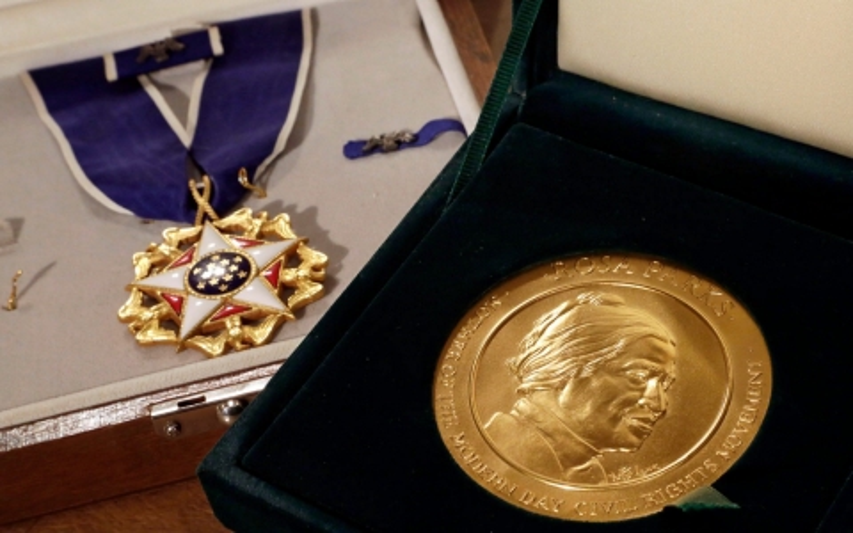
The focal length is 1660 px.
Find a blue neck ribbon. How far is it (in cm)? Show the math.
Location: (148, 137)
Endpoints: (66, 155), (301, 80)
Span in pixels = sqrt((301 - 66)^2 + (155 - 80)^2) = 247 px
Real span: about 7.7 cm
Depth = focal length * real span / span in pixels = 1660 * 7.7 / 247 = 51.7 cm
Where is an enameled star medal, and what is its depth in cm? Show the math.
Location: (223, 283)
Endpoints: (119, 311), (324, 254)
Span in pixels = sqrt((324 - 119)^2 + (311 - 254)^2) = 213 px
Real span: about 6.0 cm
Depth = focal length * real span / span in pixels = 1660 * 6.0 / 213 = 46.8 cm
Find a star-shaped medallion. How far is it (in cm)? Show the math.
Location: (221, 281)
Endpoints: (130, 286), (295, 247)
Span in pixels = sqrt((295 - 130)^2 + (286 - 247)^2) = 170 px
Real span: about 4.8 cm
Depth = focal length * real span / span in pixels = 1660 * 4.8 / 170 = 46.9 cm
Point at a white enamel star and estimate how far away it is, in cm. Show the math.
Location: (214, 304)
Endpoints: (134, 285), (297, 242)
Span in pixels = sqrt((297 - 134)^2 + (285 - 242)^2) = 169 px
Real span: about 4.7 cm
Depth = focal length * real span / span in pixels = 1660 * 4.7 / 169 = 46.2 cm
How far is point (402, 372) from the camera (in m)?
0.38
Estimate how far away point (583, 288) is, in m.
0.38
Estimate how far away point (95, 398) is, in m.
0.44
